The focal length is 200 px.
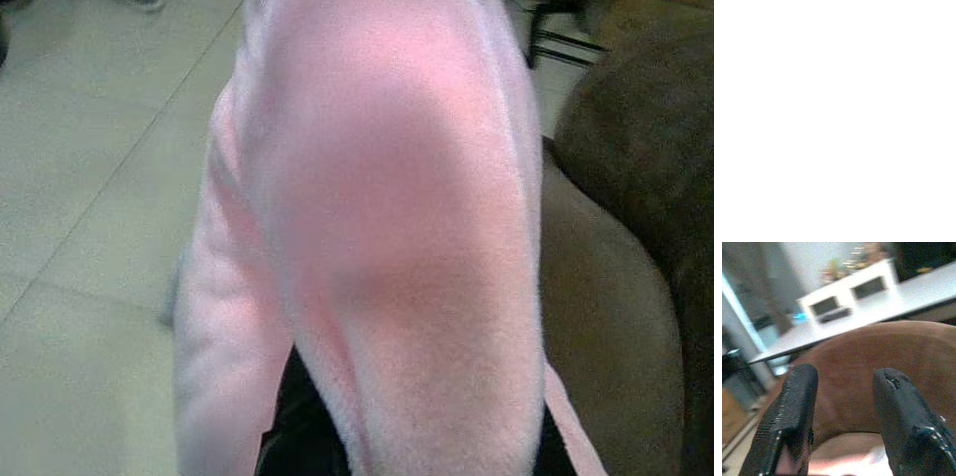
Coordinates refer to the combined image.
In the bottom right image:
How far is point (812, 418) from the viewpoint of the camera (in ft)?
0.224

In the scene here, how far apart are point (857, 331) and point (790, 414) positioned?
729mm

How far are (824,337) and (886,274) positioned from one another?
74.0 cm

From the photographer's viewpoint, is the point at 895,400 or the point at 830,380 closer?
the point at 895,400

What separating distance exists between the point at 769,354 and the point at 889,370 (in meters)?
1.007

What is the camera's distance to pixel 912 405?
67 mm

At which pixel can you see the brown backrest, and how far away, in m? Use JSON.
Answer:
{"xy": [944, 363], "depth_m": 0.514}

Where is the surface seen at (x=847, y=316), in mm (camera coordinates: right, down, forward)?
(48, -233, 1088)

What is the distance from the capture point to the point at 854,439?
2.469ft

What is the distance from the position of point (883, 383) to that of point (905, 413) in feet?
0.061

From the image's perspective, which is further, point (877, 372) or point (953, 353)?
point (953, 353)

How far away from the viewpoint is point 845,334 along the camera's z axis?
2.619 ft

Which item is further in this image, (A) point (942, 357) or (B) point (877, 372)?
(A) point (942, 357)

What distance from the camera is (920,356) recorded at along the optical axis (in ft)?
1.891

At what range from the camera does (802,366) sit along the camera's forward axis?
9.4 centimetres

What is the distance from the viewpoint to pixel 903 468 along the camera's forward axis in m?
0.071

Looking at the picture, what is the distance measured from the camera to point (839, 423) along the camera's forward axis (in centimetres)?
79.0

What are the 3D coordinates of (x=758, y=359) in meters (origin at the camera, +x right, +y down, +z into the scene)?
(-0.428, 0.004, 1.036)
